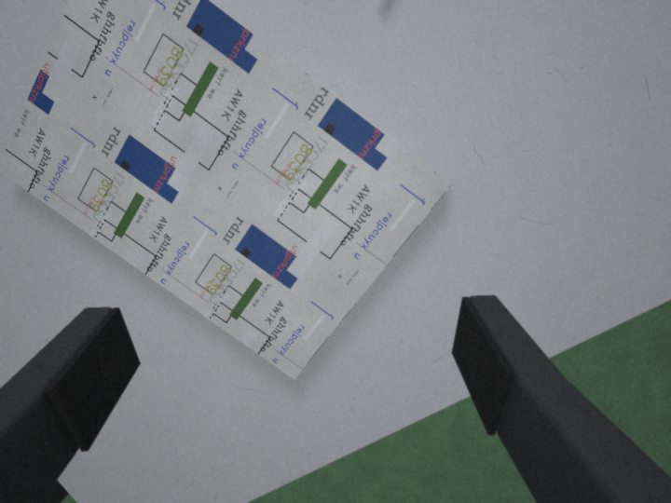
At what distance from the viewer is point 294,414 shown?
0.668 feet

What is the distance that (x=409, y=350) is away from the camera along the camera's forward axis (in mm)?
188

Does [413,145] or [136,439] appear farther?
[136,439]

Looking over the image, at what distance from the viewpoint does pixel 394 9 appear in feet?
0.506

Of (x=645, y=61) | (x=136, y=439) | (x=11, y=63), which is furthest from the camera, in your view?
(x=136, y=439)

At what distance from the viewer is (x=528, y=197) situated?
0.544 feet

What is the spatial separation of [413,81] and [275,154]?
71 mm

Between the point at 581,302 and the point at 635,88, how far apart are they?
0.320 ft

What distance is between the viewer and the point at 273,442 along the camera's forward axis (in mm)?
209

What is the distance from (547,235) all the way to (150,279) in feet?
0.672

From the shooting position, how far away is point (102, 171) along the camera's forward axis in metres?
0.174

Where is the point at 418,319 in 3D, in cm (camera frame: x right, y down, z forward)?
(4.3, 3.5, 18.4)

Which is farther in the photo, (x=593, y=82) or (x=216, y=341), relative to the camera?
(x=216, y=341)

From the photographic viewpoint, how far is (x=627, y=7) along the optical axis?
5.75 inches

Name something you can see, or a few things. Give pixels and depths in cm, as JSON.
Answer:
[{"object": "book", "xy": [217, 169], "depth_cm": 16.8}]

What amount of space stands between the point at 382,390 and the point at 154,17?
0.212 m

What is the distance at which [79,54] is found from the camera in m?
0.163

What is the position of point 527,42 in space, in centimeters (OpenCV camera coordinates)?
(8.3, -9.0, 15.2)
